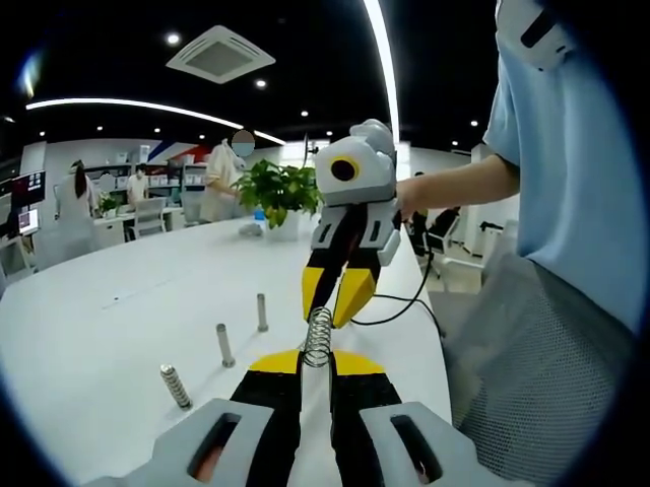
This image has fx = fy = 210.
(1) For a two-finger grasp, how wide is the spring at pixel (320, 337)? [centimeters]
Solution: 1.6
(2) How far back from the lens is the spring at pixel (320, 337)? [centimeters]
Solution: 12.8
